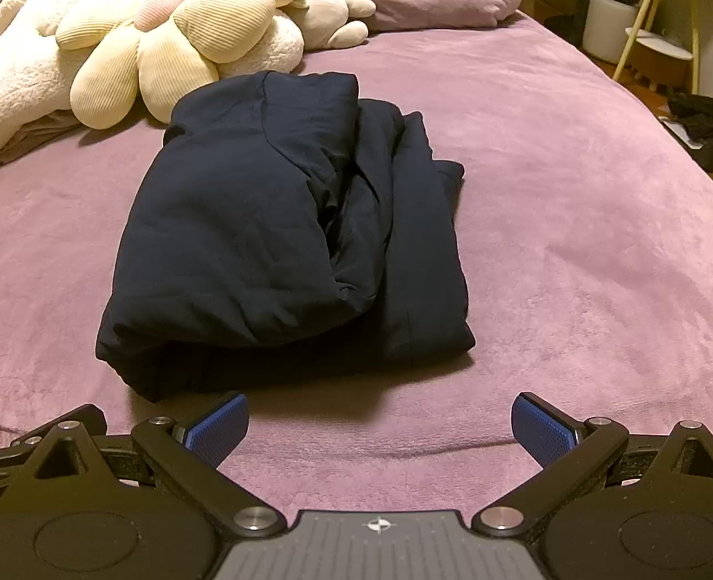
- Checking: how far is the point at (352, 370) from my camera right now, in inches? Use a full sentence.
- Along the camera's viewing axis, the point at (352, 370) is 11.0 inches out.
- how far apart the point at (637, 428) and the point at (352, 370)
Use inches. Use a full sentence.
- A straight line from the point at (637, 428) to the point at (352, 370) would be 8.1 inches long.
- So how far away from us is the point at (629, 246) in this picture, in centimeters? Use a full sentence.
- The camera sees the point at (629, 246) at a depth of 32.9 centimeters.
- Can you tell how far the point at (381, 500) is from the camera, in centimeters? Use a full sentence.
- In camera coordinates, the point at (381, 500) has a depth of 23.3 centimeters.
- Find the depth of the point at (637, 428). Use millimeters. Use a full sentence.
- The distance between the lens and the point at (637, 428) is 227 millimeters.
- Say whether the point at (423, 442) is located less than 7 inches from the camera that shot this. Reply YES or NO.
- NO
